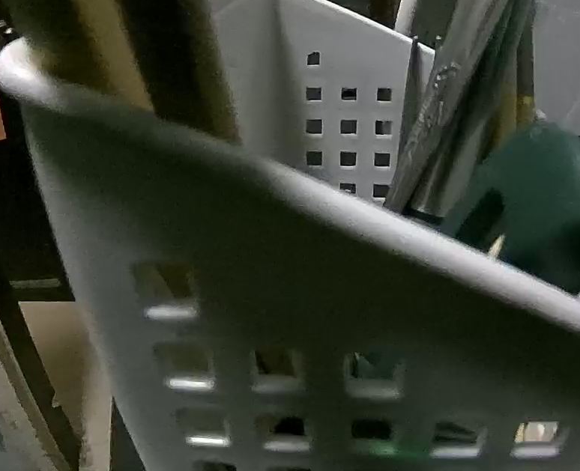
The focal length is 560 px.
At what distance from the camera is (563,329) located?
0.064 metres

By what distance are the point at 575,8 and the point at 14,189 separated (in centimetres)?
148.3

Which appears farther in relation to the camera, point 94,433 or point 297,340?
point 94,433

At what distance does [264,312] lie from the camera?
72 mm

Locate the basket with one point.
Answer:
(393, 405)

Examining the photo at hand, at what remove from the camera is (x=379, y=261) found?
65 millimetres

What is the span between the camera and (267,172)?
6.5cm

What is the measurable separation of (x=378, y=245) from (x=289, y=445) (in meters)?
0.037

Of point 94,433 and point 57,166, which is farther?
point 94,433

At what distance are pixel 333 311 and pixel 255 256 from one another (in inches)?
0.47

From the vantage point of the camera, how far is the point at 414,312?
0.068m

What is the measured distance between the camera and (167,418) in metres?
0.085

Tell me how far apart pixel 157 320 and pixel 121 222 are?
15mm

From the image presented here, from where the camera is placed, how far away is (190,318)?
7.6 centimetres

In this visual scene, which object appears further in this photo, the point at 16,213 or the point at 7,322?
the point at 16,213

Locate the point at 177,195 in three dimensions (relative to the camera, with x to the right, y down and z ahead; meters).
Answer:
(-0.013, -0.005, 0.067)

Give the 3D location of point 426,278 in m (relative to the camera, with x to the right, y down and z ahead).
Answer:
(0.016, 0.005, 0.065)

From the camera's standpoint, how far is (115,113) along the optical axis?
0.210 feet
